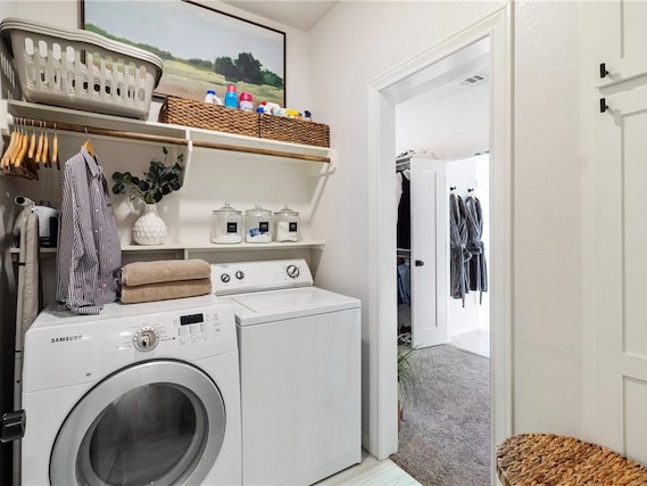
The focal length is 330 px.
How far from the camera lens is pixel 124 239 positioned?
1783 mm

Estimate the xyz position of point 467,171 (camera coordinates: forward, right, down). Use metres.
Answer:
(4.05, 1.73, -0.86)

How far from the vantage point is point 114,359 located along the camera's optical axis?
1126 millimetres

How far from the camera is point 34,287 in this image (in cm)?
122

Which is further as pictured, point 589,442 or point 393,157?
point 393,157

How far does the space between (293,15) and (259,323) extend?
6.63ft

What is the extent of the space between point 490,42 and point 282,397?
5.57ft

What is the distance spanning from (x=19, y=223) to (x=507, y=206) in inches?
75.4

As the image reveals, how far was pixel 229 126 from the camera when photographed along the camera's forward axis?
1.82m

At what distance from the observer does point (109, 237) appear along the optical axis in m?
1.38

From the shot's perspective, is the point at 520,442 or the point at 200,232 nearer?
the point at 520,442

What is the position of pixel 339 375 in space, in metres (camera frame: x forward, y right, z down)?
(1.69, 0.08, 0.68)

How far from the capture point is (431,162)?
362 cm

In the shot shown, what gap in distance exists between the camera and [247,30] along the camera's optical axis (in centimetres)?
215

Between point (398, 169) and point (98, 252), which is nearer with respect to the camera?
point (98, 252)

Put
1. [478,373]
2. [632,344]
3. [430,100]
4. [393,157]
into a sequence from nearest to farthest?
[632,344] < [393,157] < [478,373] < [430,100]

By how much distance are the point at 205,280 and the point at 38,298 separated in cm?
67

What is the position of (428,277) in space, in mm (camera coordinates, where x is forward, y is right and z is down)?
(3563, 1106, 365)

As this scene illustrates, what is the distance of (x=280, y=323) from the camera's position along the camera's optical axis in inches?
59.4

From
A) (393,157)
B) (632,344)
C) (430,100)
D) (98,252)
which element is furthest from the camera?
(430,100)

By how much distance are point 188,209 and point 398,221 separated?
7.68 feet

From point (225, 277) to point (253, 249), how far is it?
34cm

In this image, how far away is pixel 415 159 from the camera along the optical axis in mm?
3504
